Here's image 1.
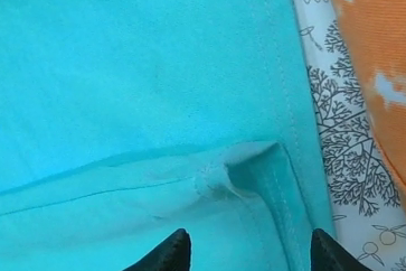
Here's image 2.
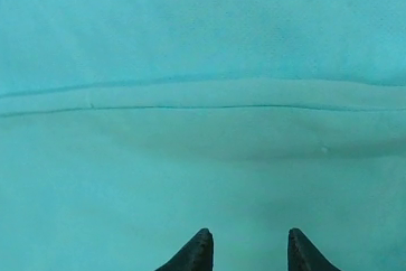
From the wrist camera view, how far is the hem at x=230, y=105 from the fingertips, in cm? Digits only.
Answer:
7.2
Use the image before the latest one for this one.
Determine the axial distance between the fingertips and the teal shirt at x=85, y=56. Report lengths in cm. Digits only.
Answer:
10.0
